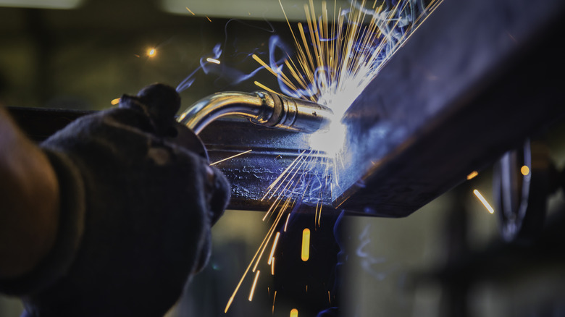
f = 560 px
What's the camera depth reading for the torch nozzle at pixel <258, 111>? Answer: Maybe 527 mm.
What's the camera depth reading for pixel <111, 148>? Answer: Maybe 373 mm.
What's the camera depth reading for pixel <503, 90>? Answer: Maybe 337 mm.
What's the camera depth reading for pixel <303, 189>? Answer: Maybe 569 mm.
